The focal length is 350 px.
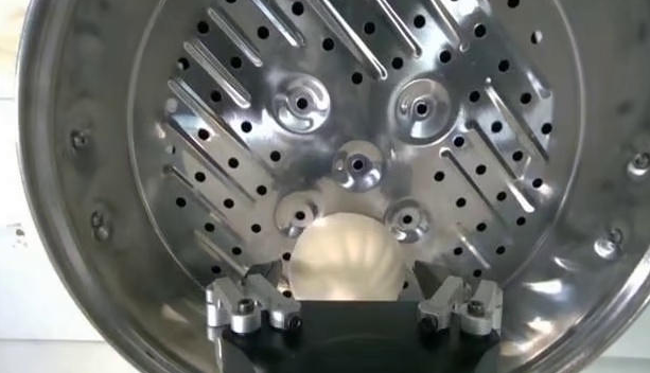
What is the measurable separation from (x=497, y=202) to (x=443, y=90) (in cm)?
8.5

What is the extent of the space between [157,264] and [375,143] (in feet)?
0.520

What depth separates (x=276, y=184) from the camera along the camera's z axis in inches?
8.94

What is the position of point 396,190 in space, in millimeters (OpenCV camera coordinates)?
(47, 2, 226)

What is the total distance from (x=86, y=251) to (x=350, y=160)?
150 millimetres

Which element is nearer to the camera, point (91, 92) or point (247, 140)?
point (91, 92)

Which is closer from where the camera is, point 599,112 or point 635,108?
point 635,108

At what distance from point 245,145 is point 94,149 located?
79 mm

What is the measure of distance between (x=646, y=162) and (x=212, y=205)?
0.246 m

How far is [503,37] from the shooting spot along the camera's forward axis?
7.68 inches

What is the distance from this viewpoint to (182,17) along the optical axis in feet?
0.622

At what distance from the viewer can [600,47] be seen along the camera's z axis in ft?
0.587

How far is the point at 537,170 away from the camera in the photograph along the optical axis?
22.1 centimetres

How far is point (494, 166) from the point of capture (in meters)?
0.220

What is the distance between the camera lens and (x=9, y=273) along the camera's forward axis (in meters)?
0.418

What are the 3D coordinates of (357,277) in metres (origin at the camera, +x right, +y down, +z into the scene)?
(0.022, 0.060, 0.229)

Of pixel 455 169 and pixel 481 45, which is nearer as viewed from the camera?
pixel 481 45

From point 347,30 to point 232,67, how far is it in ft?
0.226

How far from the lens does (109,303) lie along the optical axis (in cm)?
17.8

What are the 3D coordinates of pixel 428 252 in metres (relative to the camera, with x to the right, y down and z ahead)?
(0.073, 0.046, 0.242)

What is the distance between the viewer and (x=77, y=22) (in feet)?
0.460
